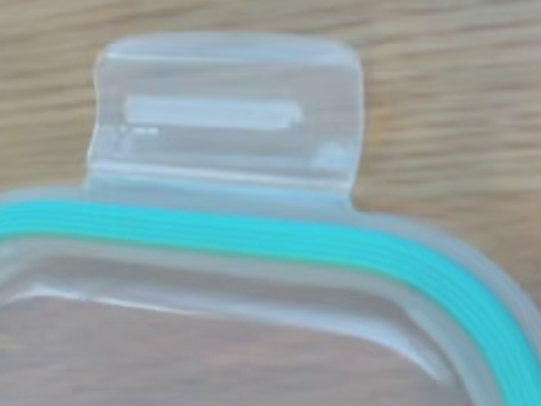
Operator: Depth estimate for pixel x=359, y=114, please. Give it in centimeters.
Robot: About 16.8 cm.
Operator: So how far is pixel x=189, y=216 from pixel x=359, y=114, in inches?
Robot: Straight line: 1.3 in.
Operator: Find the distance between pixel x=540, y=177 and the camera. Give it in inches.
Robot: I'd say 6.1 in.
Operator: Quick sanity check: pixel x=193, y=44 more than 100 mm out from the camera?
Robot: Yes.
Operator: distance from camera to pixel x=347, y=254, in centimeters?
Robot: About 16.5 cm from the camera.
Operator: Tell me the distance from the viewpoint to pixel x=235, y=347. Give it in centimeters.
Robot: 17.4 cm, roughly.
